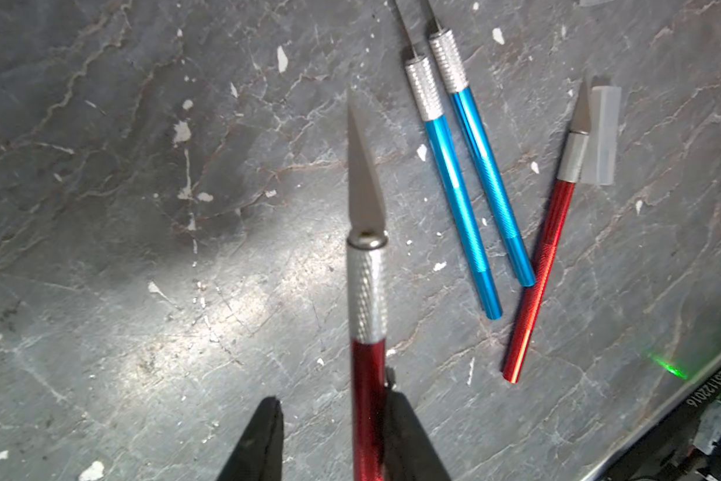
**Question:** Estimate the left/right move needed to align the gripper with the red knife at (x=366, y=442). (Unit: inches) Number only. Positive means right.
**Answer:** 0.3

